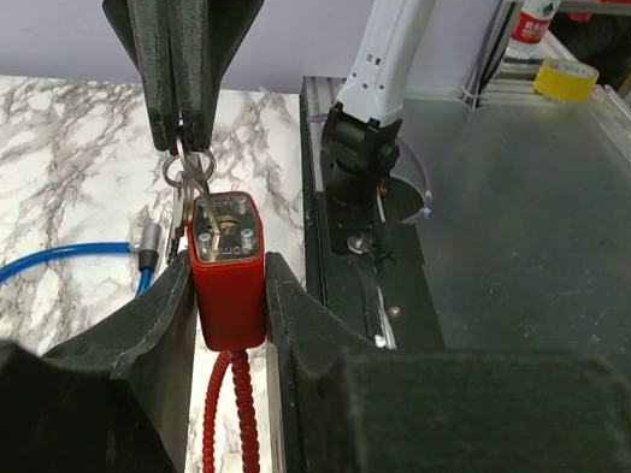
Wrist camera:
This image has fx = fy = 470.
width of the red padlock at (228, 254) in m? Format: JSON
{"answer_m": 0.017}
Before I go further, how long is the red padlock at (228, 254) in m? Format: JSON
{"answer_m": 0.042}
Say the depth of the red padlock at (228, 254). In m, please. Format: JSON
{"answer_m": 0.115}
